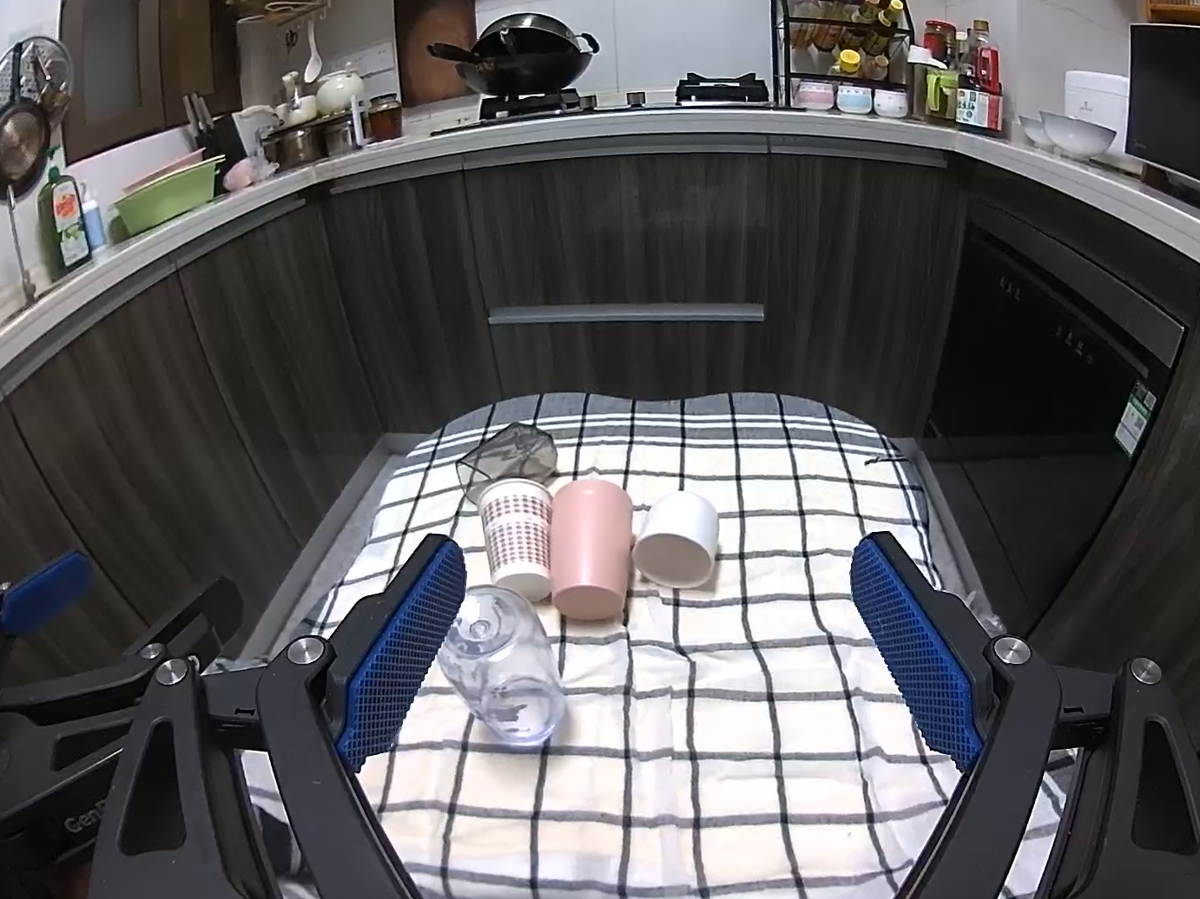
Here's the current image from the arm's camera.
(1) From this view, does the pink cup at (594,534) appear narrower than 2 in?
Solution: No
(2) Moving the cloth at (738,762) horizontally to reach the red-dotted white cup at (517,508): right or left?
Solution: Left
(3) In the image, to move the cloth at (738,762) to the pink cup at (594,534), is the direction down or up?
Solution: Up
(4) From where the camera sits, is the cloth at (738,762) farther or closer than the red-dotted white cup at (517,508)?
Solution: Closer
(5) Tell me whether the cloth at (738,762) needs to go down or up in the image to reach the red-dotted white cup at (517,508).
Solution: Up
